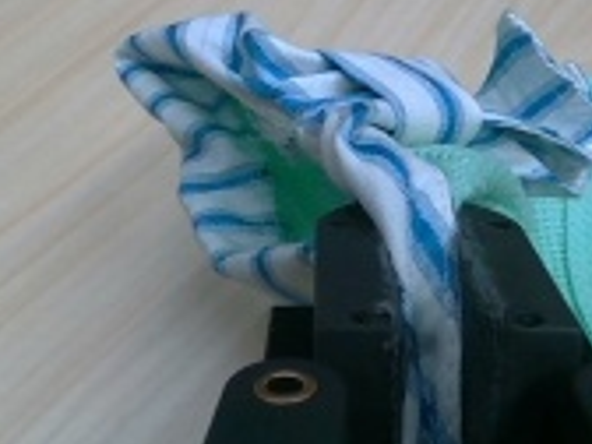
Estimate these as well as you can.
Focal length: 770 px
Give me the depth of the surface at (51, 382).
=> 20.4 cm
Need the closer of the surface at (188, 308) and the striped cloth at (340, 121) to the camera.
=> The striped cloth at (340, 121)
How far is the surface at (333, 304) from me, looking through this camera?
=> 8.4 cm
